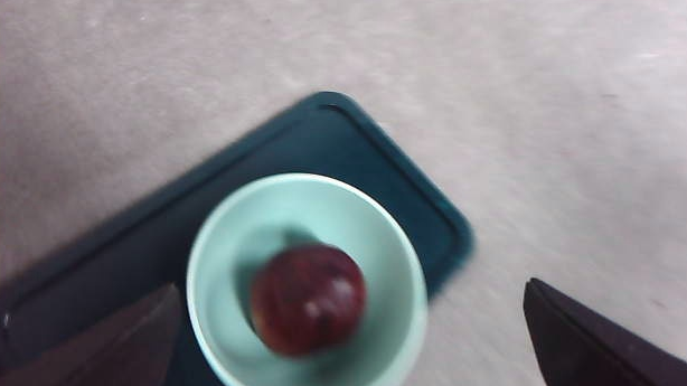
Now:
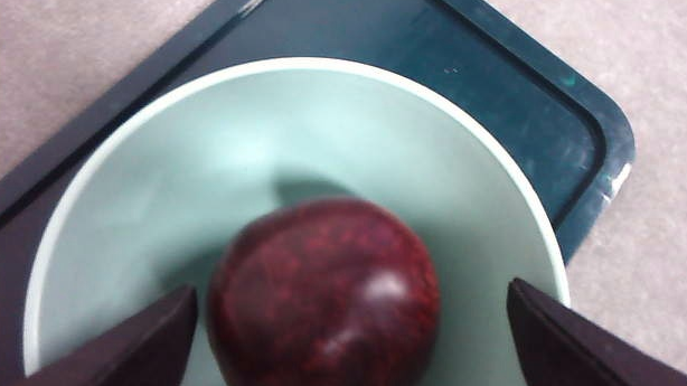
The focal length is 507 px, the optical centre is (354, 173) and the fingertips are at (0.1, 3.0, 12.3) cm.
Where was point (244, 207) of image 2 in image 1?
[265, 243]
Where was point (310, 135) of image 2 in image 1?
[307, 212]
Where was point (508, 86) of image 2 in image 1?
[412, 202]
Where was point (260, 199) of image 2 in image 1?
[273, 241]
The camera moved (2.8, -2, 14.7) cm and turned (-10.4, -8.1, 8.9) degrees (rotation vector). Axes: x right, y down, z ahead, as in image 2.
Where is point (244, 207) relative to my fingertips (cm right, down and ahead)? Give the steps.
In image 1: (265, 243)
Lens distortion: small
With the camera's turn undone = (265, 243) rotated by (10.4, 8.1, -8.9) degrees = (343, 158)
Parallax in x = 343 − 244 = 99 px
Pixels from centre = 343 − 354 = -11 px
Depth = (focal length × move right − pixels from centre × move ahead) ÷ parallax = (507 × 2.8 − (-11) × 14.7) ÷ 99 = (1419.6 − (-161.7)) ÷ 99 = 1581.3 ÷ 99 = 16.0 cm
Right of the camera = (x − centre x) × depth ÷ focal length = (244 − 354) × 16.0 ÷ 507 = -3.5 cm
Down from the camera = (y − centre y) × depth ÷ focal length = (207 − 173) × 16.0 ÷ 507 = 1.1 cm
From the fingertips = (right, down, depth) − fingertips = (-3.5, 1.1, 16.0) − (0.1, 3.0, 12.3) = (-3.6, -1.9, 3.7) cm
Between the fingers? no
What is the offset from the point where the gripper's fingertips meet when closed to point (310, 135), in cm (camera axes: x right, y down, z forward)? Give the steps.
In image 1: (307, 212)
Lens distortion: small
With the camera's turn undone = (307, 212) rotated by (10.4, 8.1, -8.9) degrees = (378, 121)
Parallax in x = 378 − 310 = 68 px
Pixels from centre = 378 − 354 = 24 px
Depth = (focal length × move right − pixels from centre × move ahead) ÷ parallax = (507 × 2.8 − 24 × 14.7) ÷ 68 = (1419.6 − 352.8) ÷ 68 = 1066.8 ÷ 68 = 15.7 cm
Right of the camera = (x − centre x) × depth ÷ focal length = (310 − 354) × 15.7 ÷ 507 = -1.4 cm
Down from the camera = (y − centre y) × depth ÷ focal length = (135 − 173) × 15.7 ÷ 507 = -1.2 cm
From the fingertips = (right, down, depth) − fingertips = (-1.4, -1.2, 15.7) − (0.1, 3.0, 12.3) = (-1.5, -4.2, 3.4) cm
Between the fingers? no
